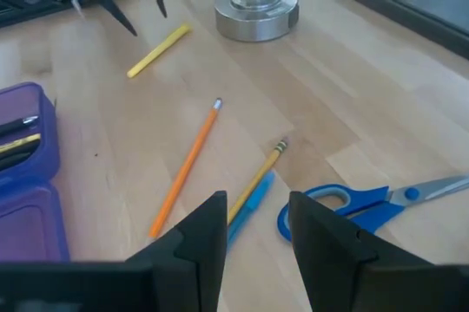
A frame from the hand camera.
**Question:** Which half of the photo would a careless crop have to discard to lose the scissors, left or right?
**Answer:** right

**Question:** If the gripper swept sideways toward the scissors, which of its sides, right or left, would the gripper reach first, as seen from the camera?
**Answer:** left

